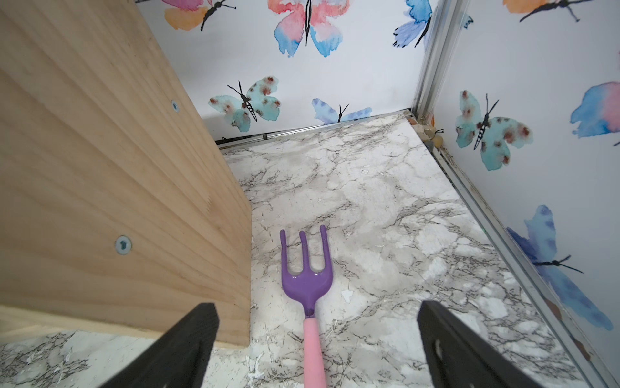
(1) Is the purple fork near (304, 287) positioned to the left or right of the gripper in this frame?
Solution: left
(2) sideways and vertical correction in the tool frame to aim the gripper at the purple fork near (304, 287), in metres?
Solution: 0.015 metres to the left / 0.145 metres down
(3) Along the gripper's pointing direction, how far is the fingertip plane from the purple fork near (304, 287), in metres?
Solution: 0.143 metres
